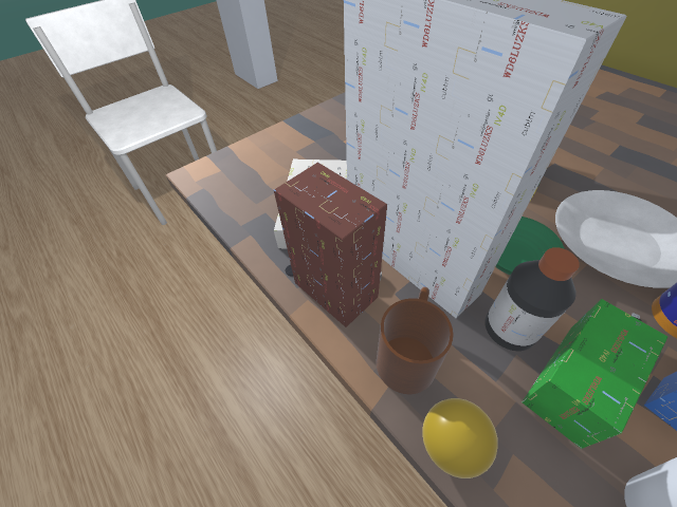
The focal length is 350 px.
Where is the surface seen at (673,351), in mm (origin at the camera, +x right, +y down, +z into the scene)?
(389, 114, 410)

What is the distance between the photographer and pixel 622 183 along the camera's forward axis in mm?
591

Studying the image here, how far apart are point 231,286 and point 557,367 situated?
1.418 metres

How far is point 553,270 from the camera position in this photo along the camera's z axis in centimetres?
32.4

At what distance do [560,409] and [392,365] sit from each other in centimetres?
16.4

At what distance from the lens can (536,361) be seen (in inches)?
16.04

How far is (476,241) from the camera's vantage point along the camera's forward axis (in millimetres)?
344

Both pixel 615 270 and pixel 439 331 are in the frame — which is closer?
pixel 439 331

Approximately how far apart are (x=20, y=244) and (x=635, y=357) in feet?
7.799

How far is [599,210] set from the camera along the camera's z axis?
0.544 meters

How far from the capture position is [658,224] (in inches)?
20.34

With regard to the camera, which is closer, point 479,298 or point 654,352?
point 654,352

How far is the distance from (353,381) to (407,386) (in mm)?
64

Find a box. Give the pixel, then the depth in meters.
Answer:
(596, 375), 0.327 meters

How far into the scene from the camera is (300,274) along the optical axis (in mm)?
446

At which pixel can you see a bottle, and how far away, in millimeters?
(532, 300), 346 millimeters

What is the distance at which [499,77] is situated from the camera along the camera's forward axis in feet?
0.794

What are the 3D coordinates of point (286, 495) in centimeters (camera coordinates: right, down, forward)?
(-16.1, 74.4, 108.2)

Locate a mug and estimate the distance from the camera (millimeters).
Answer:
(415, 341), 423 millimeters
